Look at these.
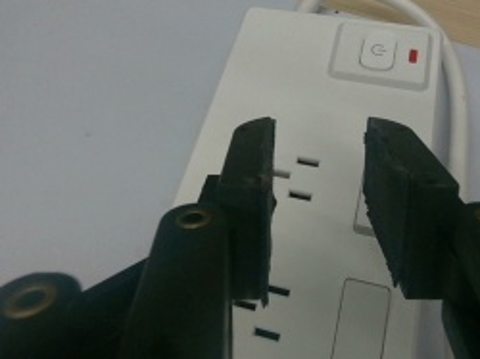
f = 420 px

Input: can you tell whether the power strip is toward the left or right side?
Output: right
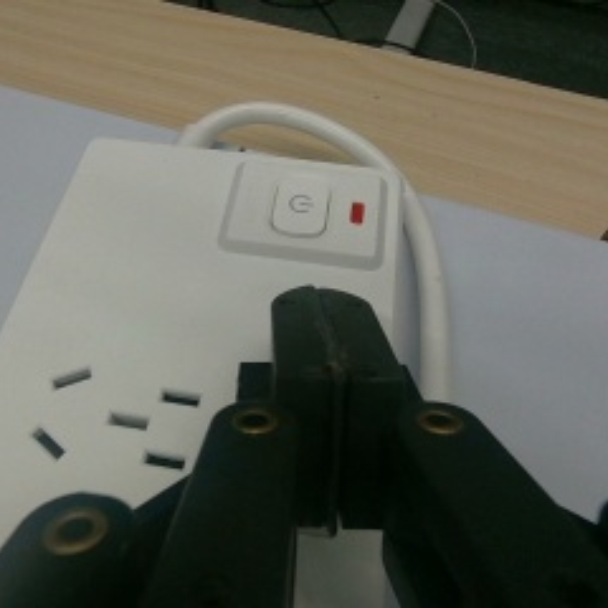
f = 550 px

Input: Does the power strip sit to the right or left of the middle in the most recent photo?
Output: left
